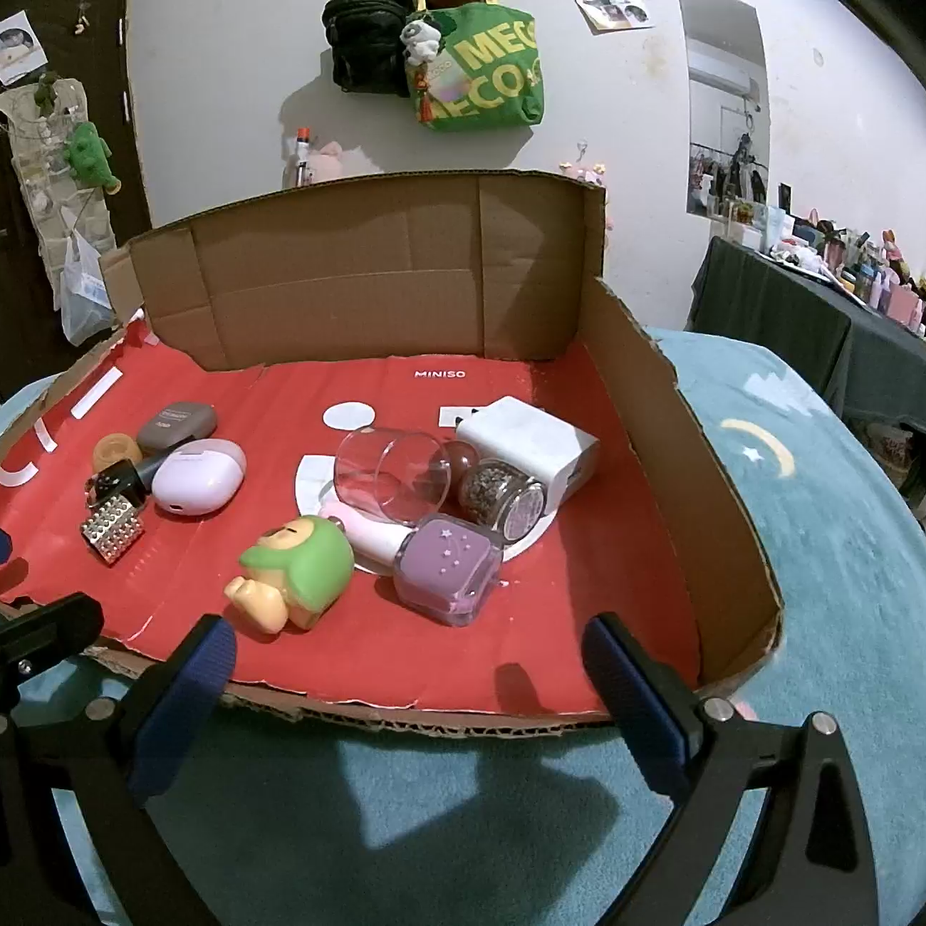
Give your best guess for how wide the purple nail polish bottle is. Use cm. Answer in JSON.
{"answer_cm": 3.7}
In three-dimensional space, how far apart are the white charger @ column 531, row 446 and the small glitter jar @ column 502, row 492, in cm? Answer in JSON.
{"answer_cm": 3.3}
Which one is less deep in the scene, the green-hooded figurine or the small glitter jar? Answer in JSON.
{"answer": "green-hooded figurine"}
